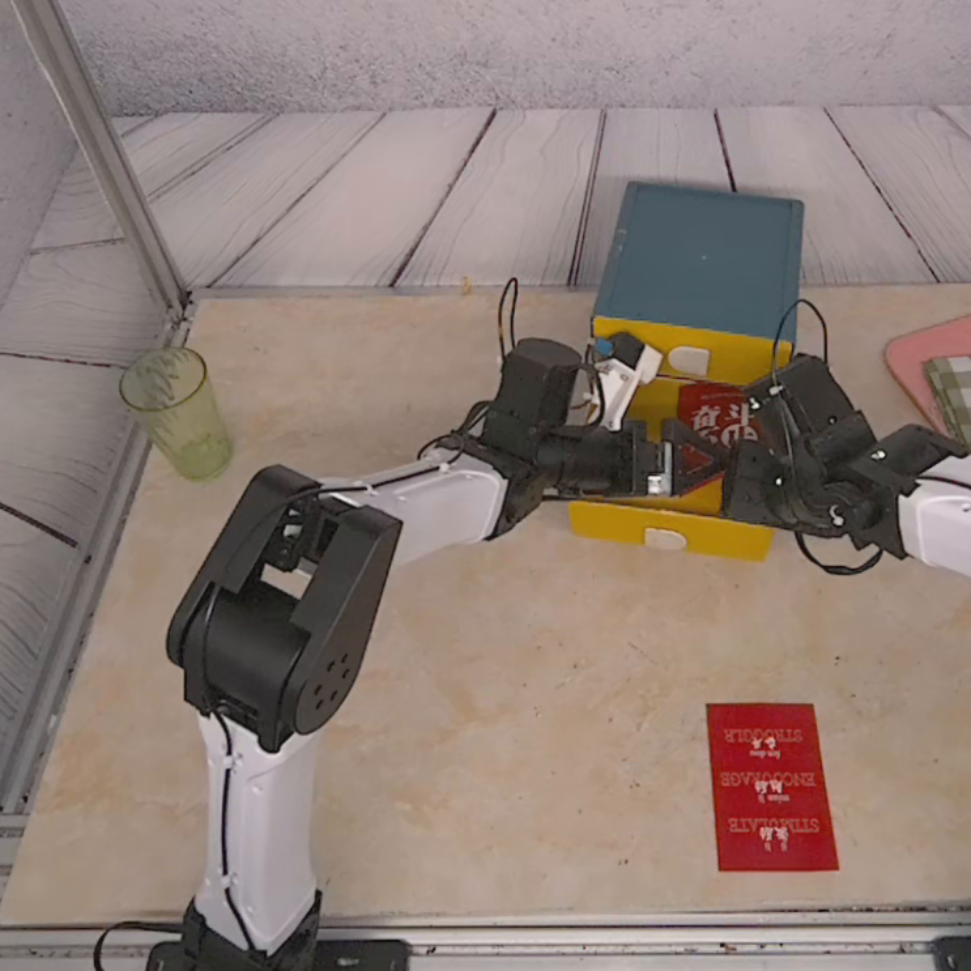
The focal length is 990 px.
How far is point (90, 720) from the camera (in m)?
0.900
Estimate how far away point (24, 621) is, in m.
0.955
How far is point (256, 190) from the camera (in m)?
1.163
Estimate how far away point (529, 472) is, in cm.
76.8
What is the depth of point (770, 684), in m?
0.911
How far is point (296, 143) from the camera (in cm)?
111.1
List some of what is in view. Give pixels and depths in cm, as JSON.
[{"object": "red postcard", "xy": [769, 797], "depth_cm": 84.2}, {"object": "green transparent plastic cup", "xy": [199, 448], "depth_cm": 103.6}]
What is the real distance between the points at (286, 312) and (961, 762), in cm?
89.4
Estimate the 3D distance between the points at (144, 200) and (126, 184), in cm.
4.1
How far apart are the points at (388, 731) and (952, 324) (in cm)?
79.4
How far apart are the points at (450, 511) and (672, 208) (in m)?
0.460
